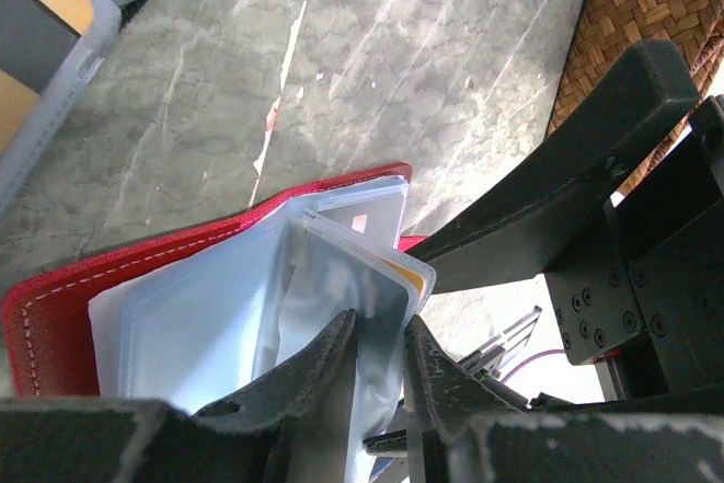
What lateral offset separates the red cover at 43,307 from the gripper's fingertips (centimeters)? left 7.4 cm
